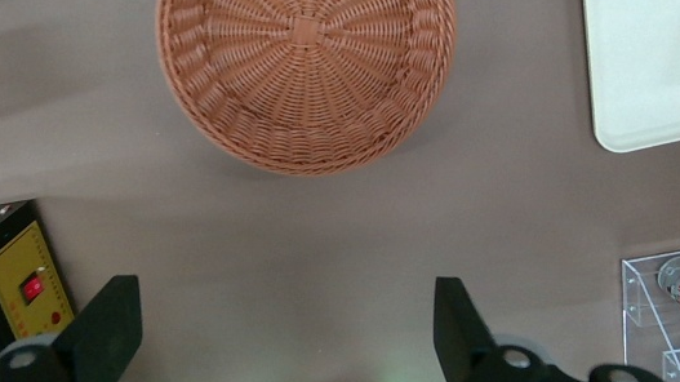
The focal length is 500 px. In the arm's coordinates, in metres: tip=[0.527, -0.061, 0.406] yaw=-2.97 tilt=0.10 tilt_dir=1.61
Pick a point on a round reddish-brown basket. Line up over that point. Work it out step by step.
Round reddish-brown basket: at (306, 17)
Going straight down, the gripper lands at: (319, 78)
Offset right in the image ~ -0.013 m
Offset up in the image ~ 0.065 m
Image right, in the arm's axes = (cos(yaw), sin(yaw)) = (cos(-2.97), sin(-2.97)) = (-0.985, -0.171)
Image up, in the arm's axes = (-sin(yaw), cos(yaw)) = (0.171, -0.985)
Move = offset right * image right + offset up * image up = -0.013 * (-0.985, -0.171) + 0.065 * (0.171, -0.985) = (0.024, -0.062) m
Goal = tip + move = (0.527, -0.061) + (0.024, -0.062) = (0.551, -0.123) m
Length of the move = sqrt(0.024**2 + (-0.062)**2) = 0.066 m
Lined up already (within 0.02 m)? 0.066 >= 0.02, so no
